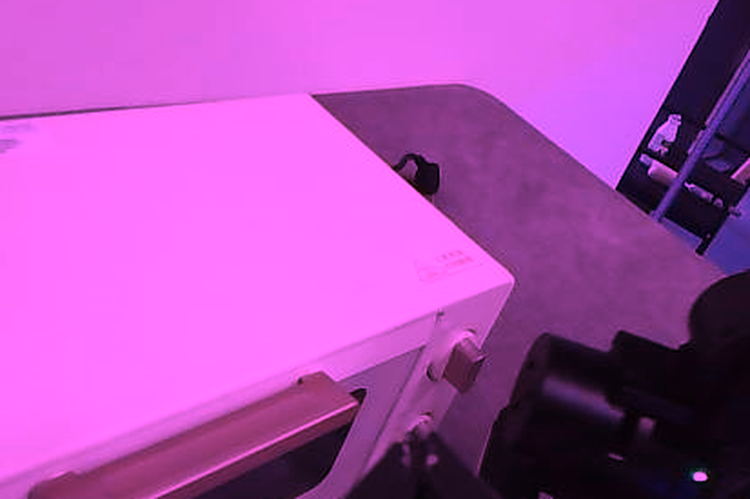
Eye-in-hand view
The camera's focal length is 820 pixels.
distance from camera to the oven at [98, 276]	36 cm
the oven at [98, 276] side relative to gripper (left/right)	left
